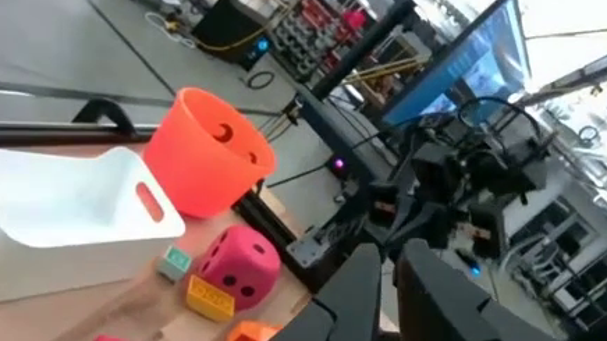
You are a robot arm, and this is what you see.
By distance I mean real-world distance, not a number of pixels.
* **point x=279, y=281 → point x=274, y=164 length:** 7.6 inches
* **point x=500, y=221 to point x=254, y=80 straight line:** 179.1 inches
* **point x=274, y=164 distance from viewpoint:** 27.6 inches
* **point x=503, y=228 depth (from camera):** 18.9 inches
